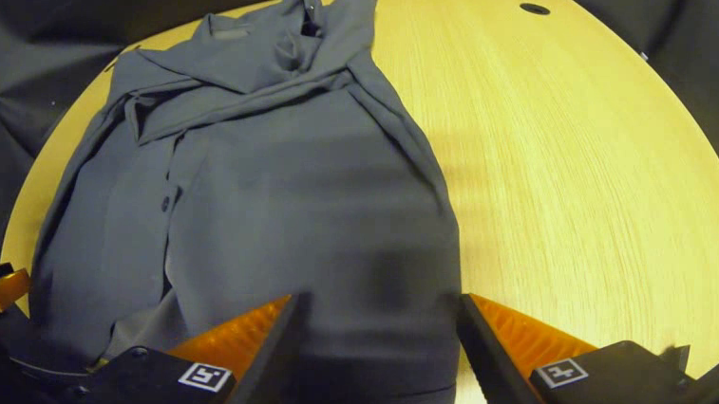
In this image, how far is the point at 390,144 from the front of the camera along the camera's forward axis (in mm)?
233

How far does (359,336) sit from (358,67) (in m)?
0.260

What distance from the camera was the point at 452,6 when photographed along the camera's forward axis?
37.4cm

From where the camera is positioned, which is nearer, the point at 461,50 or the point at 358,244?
the point at 358,244

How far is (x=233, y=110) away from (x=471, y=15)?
1.213 feet

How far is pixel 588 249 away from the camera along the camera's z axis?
165 mm

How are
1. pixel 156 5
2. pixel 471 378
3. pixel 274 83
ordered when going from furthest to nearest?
pixel 156 5 → pixel 274 83 → pixel 471 378

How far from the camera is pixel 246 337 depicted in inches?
4.20

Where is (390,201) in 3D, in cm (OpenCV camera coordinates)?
(2.1, 0.0, 20.5)

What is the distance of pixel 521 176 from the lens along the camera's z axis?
0.205 meters

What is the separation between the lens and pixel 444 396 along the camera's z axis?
13.1 centimetres

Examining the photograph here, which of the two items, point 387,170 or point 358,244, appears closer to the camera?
point 358,244

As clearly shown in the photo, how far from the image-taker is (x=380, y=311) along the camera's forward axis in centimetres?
16.4

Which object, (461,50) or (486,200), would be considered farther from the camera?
(461,50)

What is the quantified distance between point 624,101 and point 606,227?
195 mm

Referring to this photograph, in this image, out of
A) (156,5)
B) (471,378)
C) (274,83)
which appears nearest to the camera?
(471,378)

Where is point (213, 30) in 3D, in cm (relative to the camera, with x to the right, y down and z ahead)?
(-27.0, -33.7, 41.7)

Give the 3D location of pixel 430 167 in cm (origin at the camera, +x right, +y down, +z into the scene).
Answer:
(5.1, -2.7, 21.0)

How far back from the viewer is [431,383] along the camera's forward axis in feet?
0.445

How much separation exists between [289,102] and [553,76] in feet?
0.952

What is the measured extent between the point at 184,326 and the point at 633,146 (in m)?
0.408

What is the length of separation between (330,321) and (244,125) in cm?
21.6

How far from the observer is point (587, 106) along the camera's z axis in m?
0.231
